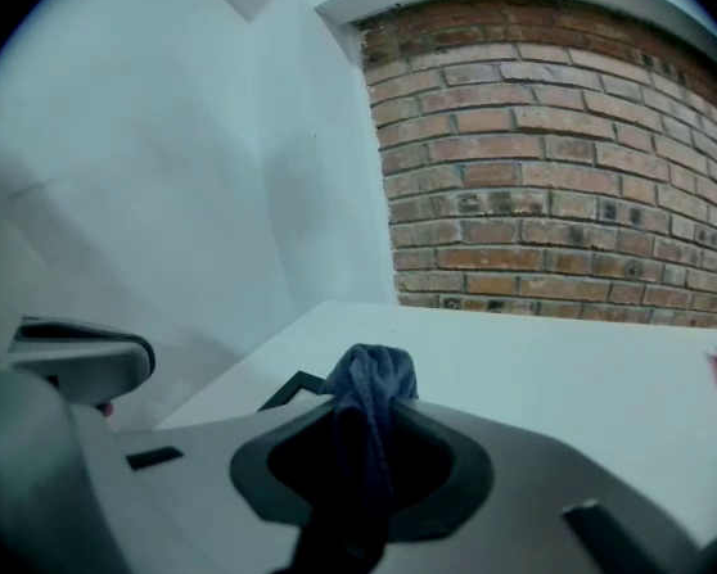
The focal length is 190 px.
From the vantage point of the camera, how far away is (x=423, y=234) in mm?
441

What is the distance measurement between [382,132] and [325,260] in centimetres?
34.3

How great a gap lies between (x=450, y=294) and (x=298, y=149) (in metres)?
0.451

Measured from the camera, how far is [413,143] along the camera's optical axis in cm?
37.7

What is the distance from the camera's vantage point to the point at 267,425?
0.062 m

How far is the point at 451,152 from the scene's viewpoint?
348 millimetres

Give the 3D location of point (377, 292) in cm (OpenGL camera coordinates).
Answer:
(4.5, -1.2, -46.9)

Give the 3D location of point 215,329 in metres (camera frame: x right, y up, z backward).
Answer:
(-0.250, -0.070, -0.289)

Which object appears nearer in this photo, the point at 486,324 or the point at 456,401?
the point at 456,401

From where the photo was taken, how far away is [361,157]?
0.386 metres

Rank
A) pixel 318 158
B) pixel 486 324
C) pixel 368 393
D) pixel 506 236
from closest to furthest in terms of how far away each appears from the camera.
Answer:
pixel 368 393 → pixel 486 324 → pixel 318 158 → pixel 506 236

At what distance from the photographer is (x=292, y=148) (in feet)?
0.962

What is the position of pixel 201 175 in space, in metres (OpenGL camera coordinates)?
(-0.261, 0.190, -0.250)

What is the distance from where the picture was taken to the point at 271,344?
0.253 m

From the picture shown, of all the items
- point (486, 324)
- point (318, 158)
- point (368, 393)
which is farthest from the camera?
point (318, 158)

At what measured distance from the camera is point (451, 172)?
0.364 m

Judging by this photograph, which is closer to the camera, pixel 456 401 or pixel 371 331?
pixel 456 401

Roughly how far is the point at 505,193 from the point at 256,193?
19.97 inches

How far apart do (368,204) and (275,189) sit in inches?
7.68

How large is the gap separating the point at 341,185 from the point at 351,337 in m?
0.267

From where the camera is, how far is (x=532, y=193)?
297mm

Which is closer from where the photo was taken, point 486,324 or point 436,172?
point 486,324

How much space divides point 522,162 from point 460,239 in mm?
216
